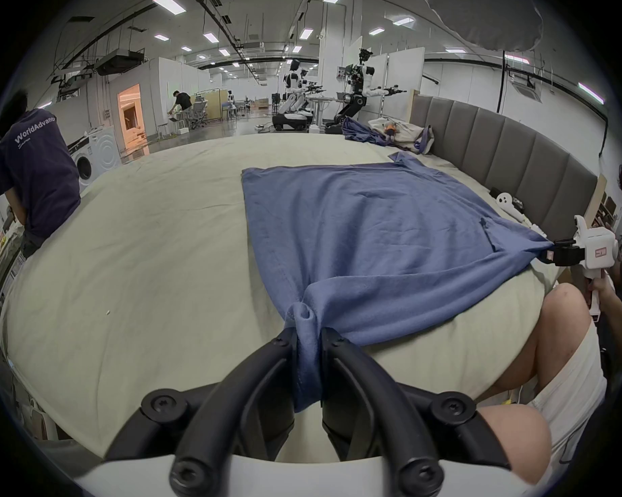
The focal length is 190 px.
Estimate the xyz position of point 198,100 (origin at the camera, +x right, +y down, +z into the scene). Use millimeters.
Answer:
(-3624, -4800, 4248)

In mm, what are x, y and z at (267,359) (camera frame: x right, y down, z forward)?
(-19, 48, 73)

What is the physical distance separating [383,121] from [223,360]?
121.6cm

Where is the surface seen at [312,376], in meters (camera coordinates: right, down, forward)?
(0.001, 0.066, 0.085)

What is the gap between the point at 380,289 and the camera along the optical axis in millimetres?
162

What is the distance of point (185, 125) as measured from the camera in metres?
4.41

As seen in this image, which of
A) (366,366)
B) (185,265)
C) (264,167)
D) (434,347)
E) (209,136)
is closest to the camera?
(366,366)

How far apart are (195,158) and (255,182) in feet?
1.29

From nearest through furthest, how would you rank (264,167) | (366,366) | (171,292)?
(366,366), (171,292), (264,167)

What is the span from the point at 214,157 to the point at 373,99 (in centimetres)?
369.9

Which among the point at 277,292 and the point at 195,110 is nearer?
the point at 277,292

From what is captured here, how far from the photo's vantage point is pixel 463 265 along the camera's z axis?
20.0cm

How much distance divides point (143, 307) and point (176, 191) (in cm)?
30.2

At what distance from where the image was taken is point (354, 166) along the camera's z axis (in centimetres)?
45.1

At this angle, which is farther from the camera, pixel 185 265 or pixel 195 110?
pixel 195 110

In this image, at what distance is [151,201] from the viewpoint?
31.9cm

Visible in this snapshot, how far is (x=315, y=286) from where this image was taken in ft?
0.48

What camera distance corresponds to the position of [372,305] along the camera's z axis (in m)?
0.15

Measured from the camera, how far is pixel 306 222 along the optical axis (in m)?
0.26

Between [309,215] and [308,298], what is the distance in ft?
0.53

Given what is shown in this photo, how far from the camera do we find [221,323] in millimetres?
154

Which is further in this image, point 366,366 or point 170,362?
point 170,362

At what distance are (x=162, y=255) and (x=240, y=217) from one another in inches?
5.07
